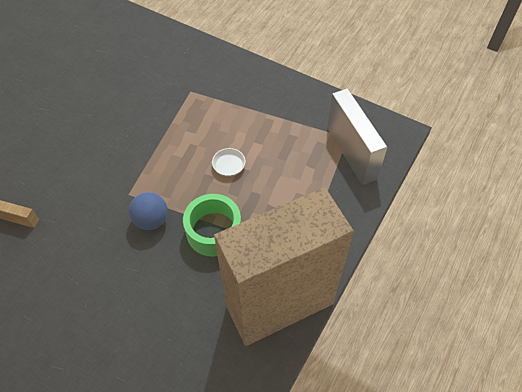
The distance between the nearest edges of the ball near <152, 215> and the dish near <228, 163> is 5 inches.
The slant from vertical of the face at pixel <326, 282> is 0°.
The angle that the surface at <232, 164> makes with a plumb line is 90°.
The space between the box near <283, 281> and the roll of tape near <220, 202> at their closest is 4 inches.
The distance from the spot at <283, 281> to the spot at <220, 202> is 11 inches.
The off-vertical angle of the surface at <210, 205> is 0°.
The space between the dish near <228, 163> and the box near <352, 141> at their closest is 7 inches.
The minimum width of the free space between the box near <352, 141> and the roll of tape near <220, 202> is 9 inches.
